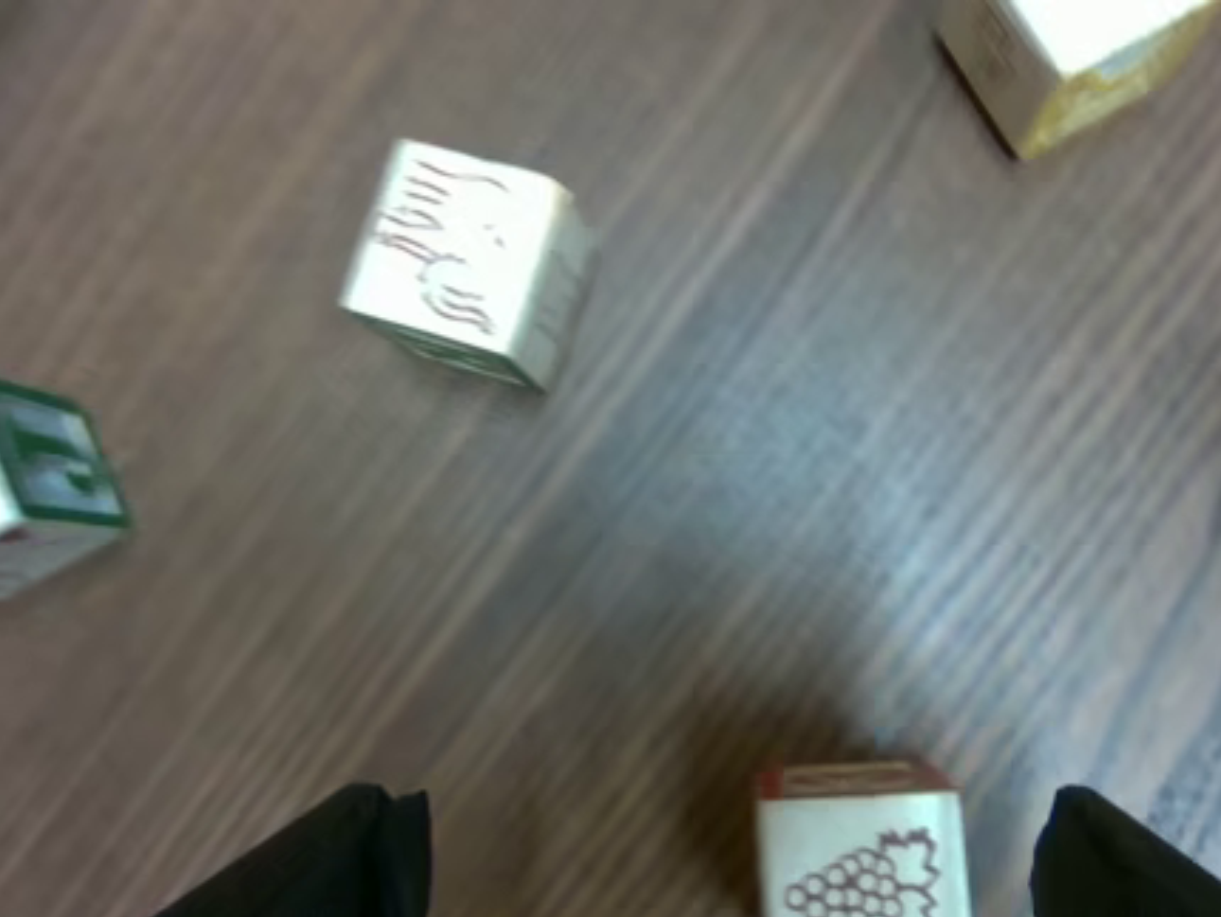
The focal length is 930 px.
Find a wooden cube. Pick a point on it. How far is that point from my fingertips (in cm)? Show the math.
Where the fingertips would meet: pixel (686, 839), depth: about 9.5 cm
Wooden cube: pixel (858, 824), depth: about 13.5 cm
Forward = object depth - fingertip depth = 13.5 - 9.5 = 4.0 cm
Right of the fingertips: about 2.5 cm
Down from the fingertips: about 1.2 cm
Distance = sqrt(forward^2 + right^2 + down^2) = sqrt(4.0^2 + 2.5^2 + 1.2^2) = 4.9 cm
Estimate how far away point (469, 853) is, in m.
0.169
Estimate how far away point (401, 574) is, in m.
0.176
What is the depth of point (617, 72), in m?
0.182
